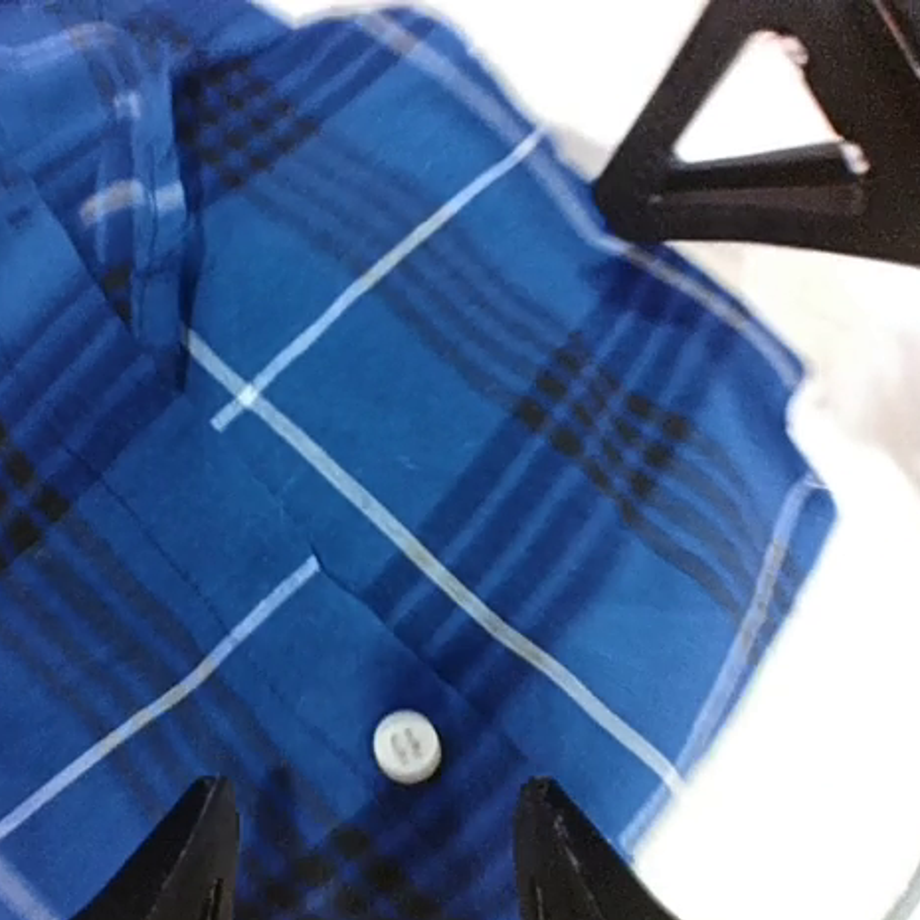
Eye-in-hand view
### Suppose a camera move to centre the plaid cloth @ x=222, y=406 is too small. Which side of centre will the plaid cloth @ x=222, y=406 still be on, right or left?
left

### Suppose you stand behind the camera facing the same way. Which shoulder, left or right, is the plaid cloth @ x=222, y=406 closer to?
left

